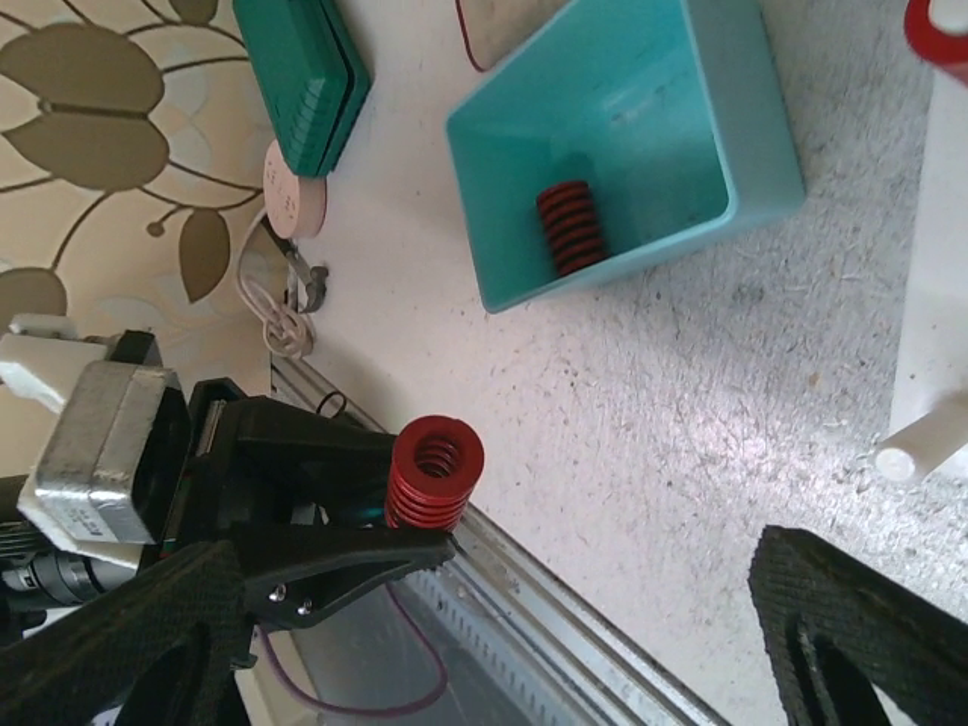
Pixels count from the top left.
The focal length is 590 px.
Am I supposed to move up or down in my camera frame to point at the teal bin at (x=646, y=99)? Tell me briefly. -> Up.
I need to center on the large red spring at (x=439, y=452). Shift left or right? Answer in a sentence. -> That's left.
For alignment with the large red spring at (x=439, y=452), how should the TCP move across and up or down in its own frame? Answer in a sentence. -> It's 1.7cm to the left and 4.7cm down in the gripper's frame.
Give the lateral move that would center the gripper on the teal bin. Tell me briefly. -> Best guess: 7.7cm to the right.
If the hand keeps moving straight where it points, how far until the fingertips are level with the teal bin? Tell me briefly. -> Around 24.8cm to go.
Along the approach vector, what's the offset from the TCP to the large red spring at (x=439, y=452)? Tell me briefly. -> About 9.5cm along the axis.
